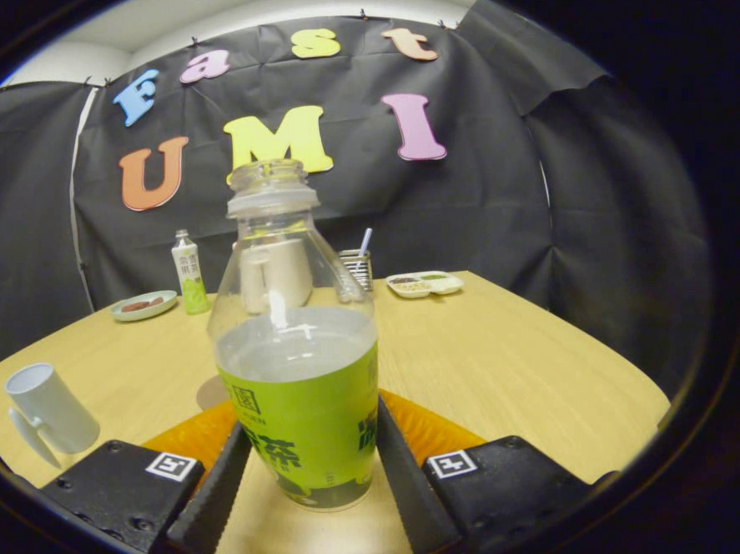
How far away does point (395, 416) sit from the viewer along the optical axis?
0.109m

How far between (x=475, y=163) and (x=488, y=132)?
6.20 inches

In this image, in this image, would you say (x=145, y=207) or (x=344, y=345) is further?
(x=145, y=207)

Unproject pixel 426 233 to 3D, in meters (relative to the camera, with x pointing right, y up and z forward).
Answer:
(0.168, 0.143, 0.760)

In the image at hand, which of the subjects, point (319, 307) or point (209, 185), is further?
point (209, 185)

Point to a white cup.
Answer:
[50,410]

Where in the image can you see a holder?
[356,269]

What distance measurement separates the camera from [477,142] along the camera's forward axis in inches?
27.36

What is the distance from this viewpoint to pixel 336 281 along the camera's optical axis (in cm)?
9.6

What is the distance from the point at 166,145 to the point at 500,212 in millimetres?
1139

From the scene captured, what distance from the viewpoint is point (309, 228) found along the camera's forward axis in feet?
0.317

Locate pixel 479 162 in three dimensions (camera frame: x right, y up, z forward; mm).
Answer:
(359, 401, 714)

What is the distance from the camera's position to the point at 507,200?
73.1 cm

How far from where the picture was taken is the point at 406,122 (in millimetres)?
678

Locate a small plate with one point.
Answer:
(143, 306)

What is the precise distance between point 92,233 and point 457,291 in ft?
4.240

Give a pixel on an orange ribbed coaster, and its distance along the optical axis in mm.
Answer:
(433, 427), 97 mm

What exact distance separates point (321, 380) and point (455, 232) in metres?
0.759

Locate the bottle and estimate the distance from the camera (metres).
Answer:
(295, 372), 0.078 metres

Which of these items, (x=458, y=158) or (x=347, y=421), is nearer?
(x=347, y=421)

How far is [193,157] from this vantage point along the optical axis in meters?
0.649

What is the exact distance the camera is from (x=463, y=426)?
18.3 cm

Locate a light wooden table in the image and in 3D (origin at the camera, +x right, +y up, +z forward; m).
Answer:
(508,372), at (0.157, -0.114, 0.246)
